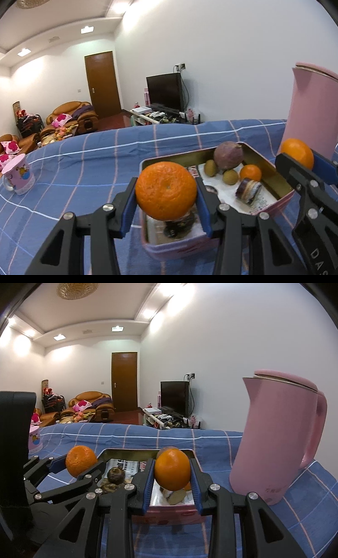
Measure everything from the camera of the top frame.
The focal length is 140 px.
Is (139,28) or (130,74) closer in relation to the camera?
(139,28)

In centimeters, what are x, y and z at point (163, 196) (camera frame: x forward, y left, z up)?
(8.4, 0.3, -3.8)

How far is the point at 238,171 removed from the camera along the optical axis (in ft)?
0.777

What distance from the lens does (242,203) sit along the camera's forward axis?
0.558 feet

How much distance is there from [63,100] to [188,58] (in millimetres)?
3668

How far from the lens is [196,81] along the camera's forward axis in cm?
141.0

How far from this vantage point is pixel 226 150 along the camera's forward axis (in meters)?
0.204

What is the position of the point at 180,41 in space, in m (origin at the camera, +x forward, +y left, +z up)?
(1.379, -0.138, 1.146)

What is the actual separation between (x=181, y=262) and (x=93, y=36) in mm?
4944

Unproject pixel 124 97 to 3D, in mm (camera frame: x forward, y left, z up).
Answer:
(3893, 1317, 1193)

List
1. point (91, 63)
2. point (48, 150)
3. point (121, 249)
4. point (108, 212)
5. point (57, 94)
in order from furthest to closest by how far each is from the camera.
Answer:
point (91, 63) > point (57, 94) > point (48, 150) > point (121, 249) > point (108, 212)

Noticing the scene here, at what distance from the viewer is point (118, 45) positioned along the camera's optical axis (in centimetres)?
322.3

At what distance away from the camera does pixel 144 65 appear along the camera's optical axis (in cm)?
228.9

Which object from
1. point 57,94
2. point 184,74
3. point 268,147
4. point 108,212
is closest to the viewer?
point 108,212

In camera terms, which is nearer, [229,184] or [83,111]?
[229,184]

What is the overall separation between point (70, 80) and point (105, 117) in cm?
167.8

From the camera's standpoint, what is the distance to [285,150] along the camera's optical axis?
0.090 meters

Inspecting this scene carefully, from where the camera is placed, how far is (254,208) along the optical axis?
0.507ft

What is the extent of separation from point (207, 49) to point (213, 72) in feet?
0.812

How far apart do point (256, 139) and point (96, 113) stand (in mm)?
4334

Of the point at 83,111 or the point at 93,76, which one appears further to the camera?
the point at 93,76

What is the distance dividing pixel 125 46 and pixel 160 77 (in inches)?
80.03

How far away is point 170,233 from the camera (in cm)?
14.4
